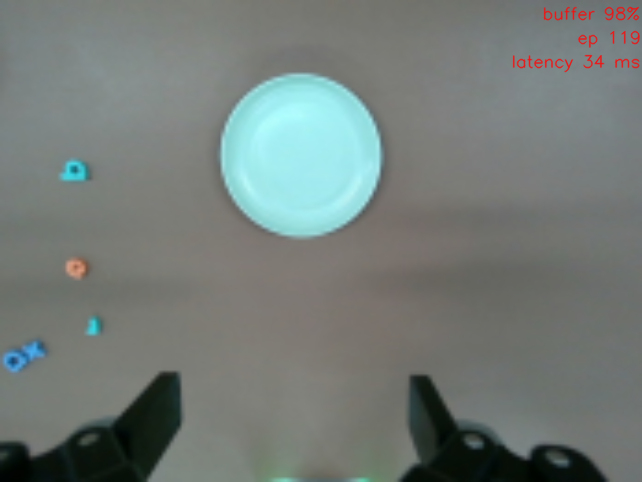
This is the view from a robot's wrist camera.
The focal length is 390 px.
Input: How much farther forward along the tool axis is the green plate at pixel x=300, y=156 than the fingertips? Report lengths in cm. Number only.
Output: 35.5
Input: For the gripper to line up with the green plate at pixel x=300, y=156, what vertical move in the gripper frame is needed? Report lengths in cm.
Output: up: 13.1
